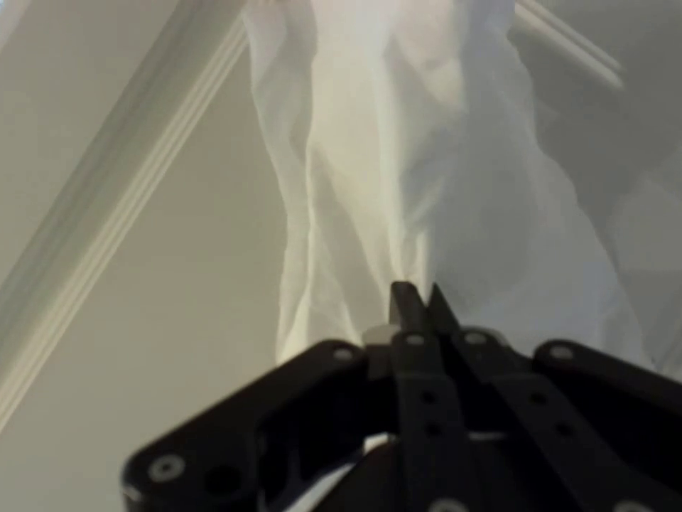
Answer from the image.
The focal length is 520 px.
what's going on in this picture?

a black robot gripper is holding a thin, wrinkled white sheet of material in front of pale panelled surfaces.

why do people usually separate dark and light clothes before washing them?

so the dye from dark clothes doesn't run and stain the light ones.

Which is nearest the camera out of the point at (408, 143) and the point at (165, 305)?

The closer one is the point at (408, 143).

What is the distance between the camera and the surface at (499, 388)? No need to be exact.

Close to 101 millimetres.

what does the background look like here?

it's a plain, pale greyish surface with raised trim or grooved lines running diagonally.

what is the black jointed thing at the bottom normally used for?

gripping and picking things up

